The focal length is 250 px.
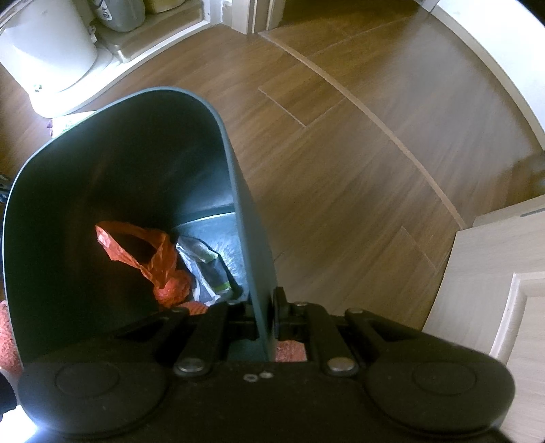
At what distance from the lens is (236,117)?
17.10 inches

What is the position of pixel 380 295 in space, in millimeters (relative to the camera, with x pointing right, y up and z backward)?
(201, -64, -422)

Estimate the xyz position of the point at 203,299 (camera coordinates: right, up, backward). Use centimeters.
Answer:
(-7.9, -5.3, -34.2)

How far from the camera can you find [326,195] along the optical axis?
432 mm

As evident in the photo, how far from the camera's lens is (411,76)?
485mm

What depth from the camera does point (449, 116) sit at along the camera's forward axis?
0.486 meters

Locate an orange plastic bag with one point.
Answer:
(150, 259)

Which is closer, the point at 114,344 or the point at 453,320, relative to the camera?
the point at 114,344

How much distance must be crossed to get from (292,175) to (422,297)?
0.329 m

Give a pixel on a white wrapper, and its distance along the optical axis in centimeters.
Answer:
[204, 266], 34.3 centimeters

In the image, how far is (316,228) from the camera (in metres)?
0.425

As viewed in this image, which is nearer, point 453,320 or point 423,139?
point 453,320

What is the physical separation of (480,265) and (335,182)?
0.320m

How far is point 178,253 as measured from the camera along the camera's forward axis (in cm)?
34.4

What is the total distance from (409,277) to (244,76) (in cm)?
50.6

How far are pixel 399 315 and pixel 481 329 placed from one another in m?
0.159

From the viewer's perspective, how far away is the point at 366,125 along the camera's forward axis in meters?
0.453

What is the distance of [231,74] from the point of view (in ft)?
1.453

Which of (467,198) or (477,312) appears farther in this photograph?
(467,198)

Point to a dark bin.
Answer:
[238, 191]
